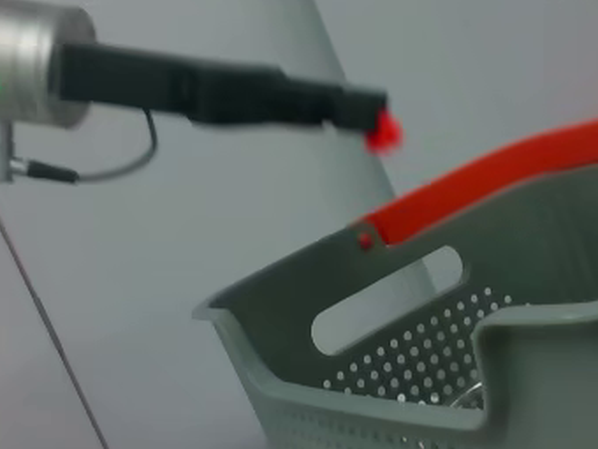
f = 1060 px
### Does pixel <39, 222> or pixel <558, 213> sit farther from the camera?
pixel <39, 222>

